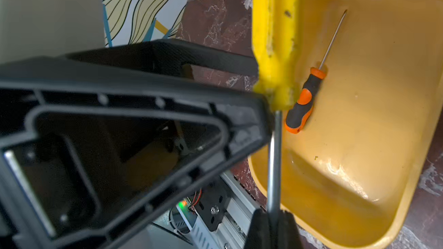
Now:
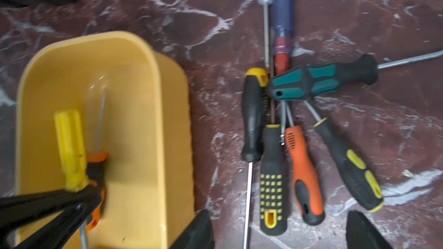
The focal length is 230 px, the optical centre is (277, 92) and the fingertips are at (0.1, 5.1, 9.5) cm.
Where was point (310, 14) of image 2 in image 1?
out of view
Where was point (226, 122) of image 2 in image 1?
out of view
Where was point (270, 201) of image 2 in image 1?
out of view
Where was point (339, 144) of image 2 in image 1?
out of view
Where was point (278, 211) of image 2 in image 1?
out of view
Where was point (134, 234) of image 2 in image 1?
[328, 157]
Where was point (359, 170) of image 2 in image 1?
out of view
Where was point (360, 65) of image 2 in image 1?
out of view
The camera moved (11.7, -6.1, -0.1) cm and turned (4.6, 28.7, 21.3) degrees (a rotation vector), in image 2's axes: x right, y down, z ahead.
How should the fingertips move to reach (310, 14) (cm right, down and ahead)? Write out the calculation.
Match in image 1: out of view, so can't triangulate
Depth: about 24.1 cm
Right of the camera: about 3.4 cm
Down from the camera: about -7.6 cm
From the fingertips = (right, down, depth) - fingertips = (3.4, -7.6, 24.1) - (0.1, 5.1, 9.5) = (3.3, -12.7, 14.6) cm
Between the fingers? no
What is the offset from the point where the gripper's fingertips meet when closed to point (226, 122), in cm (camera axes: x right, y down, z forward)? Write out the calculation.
Match in image 1: out of view, so can't triangulate
Depth: about 25.3 cm
Right of the camera: about -5.7 cm
Down from the camera: about 3.0 cm
From the fingertips = (right, down, depth) - fingertips = (-5.7, 3.0, 25.3) - (0.1, 5.1, 9.5) = (-5.8, -2.1, 15.8) cm
Between the fingers? no
